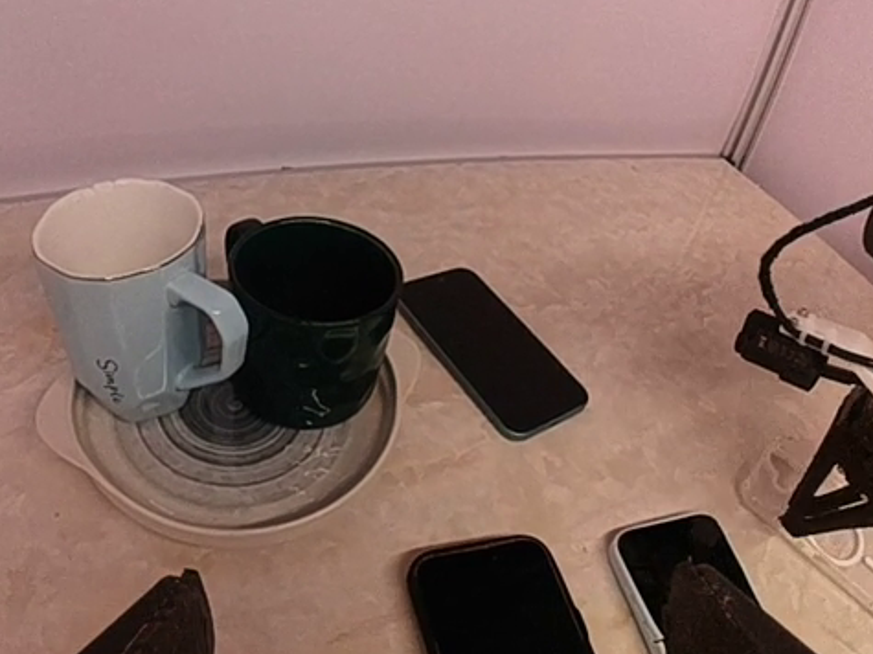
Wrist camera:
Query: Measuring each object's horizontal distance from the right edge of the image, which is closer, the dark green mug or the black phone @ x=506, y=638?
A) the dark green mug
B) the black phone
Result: B
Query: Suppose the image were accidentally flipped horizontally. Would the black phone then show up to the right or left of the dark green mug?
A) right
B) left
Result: B
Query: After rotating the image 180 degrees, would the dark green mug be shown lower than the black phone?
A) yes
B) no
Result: A
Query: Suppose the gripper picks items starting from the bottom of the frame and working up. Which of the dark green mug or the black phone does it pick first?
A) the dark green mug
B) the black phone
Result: B
